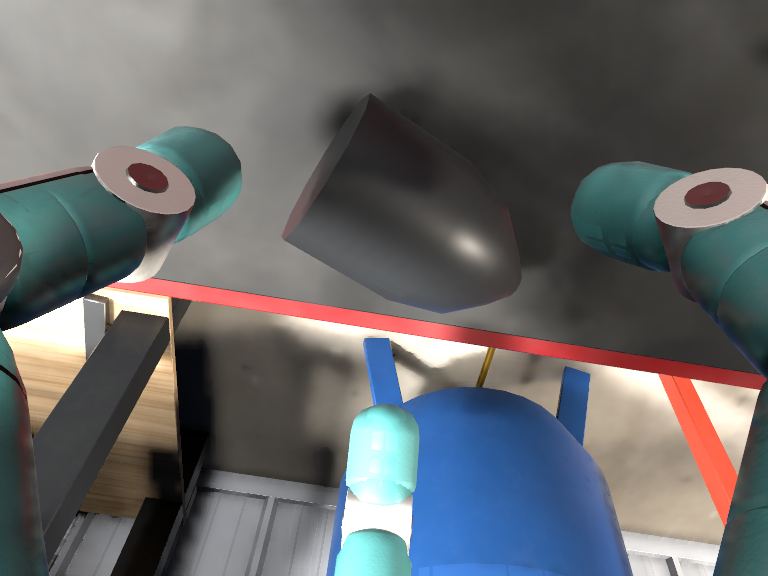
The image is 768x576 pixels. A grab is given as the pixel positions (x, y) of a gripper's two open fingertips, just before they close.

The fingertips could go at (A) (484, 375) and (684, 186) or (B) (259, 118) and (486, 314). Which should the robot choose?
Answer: B

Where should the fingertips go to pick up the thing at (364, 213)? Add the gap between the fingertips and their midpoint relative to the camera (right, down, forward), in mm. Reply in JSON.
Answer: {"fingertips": [[358, 290], [432, 24]], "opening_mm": 78, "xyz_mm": [2, -30, 162]}

